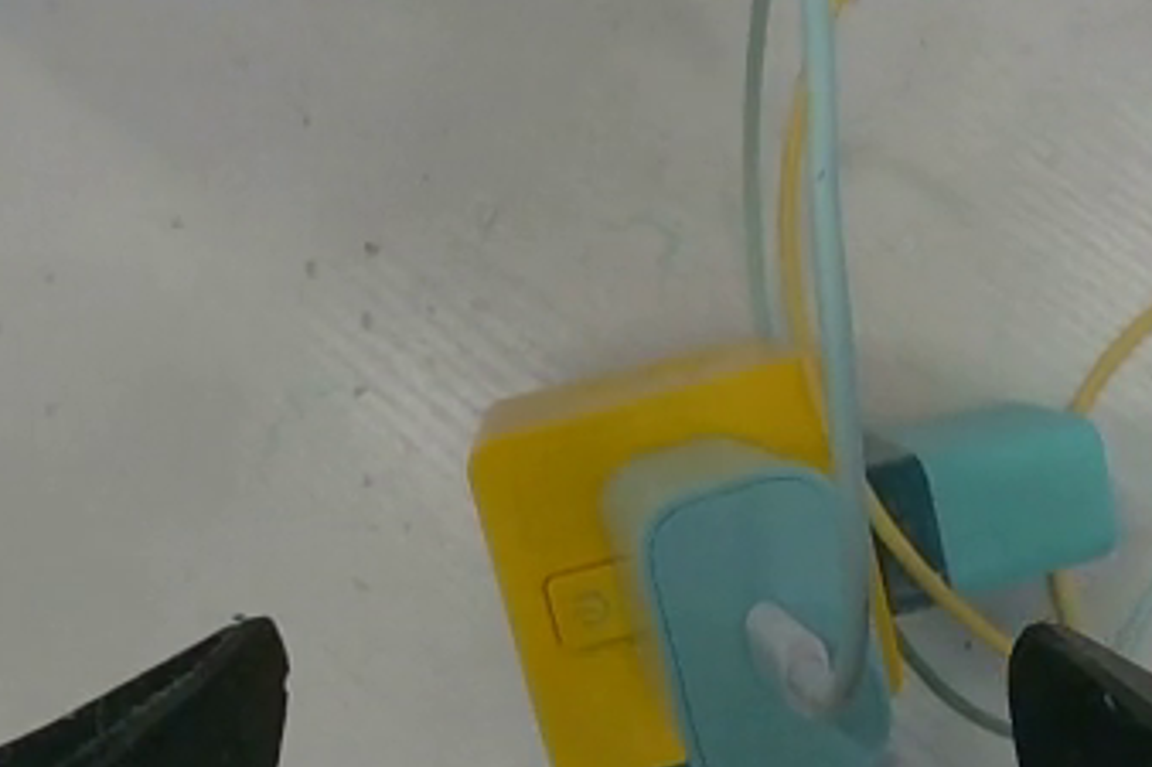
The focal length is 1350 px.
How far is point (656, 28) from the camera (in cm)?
28.0
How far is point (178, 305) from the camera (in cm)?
31.2
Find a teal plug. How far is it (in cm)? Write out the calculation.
Pixel: (734, 533)
Edges: (644, 647), (858, 589)
Size in pixels = sqrt((858 - 644)^2 + (647 - 589)^2) = 222 px
True size: about 3.0 cm
Depth = focal length * true size / size in pixels = 1350 * 3.0 / 222 = 18.2 cm
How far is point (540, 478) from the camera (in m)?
0.21
